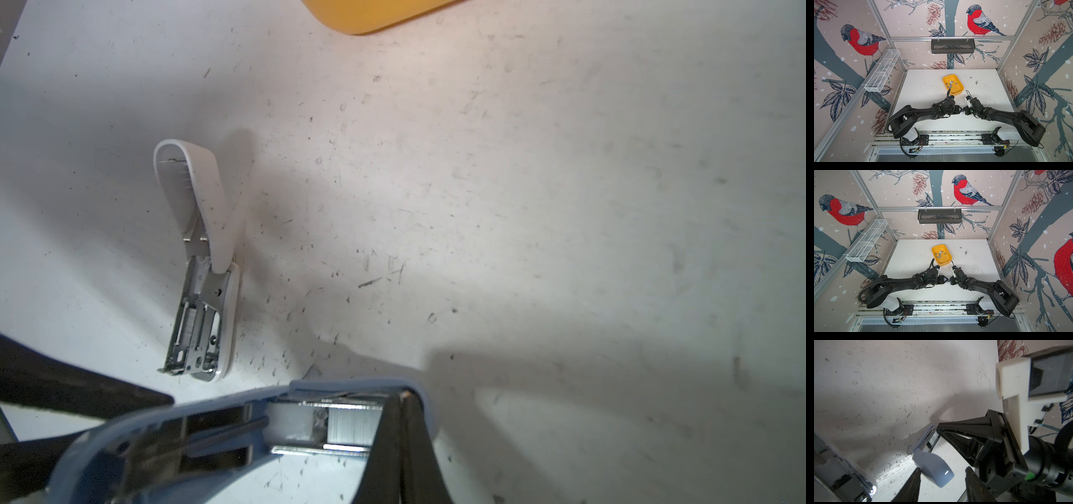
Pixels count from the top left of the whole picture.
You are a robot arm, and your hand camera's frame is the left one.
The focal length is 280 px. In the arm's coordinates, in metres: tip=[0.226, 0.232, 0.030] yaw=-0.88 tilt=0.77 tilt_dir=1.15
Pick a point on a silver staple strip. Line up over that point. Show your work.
Silver staple strip: pixel (347, 421)
Where the gripper would land: (415, 396)
Offset right in the picture ≈ -0.019 m
Offset up in the picture ≈ -0.006 m
Picture right, in the arm's axes = (cos(yaw), sin(yaw)) = (cos(-0.88), sin(-0.88)) = (0.637, -0.771)
Picture up, in the arm's axes = (-sin(yaw), cos(yaw)) = (0.771, 0.637)
Move = offset right · picture right + offset up · picture up = -0.019 · (0.637, -0.771) + (-0.006) · (0.771, 0.637) = (-0.017, 0.011) m
New position = tip + move = (0.226, 0.232) + (-0.017, 0.011) = (0.209, 0.243) m
Length of the move = √((-0.017)² + 0.011²) = 0.02025 m
Lined up already (within 0.02 m)? 0.02025 ≥ 0.02, so no
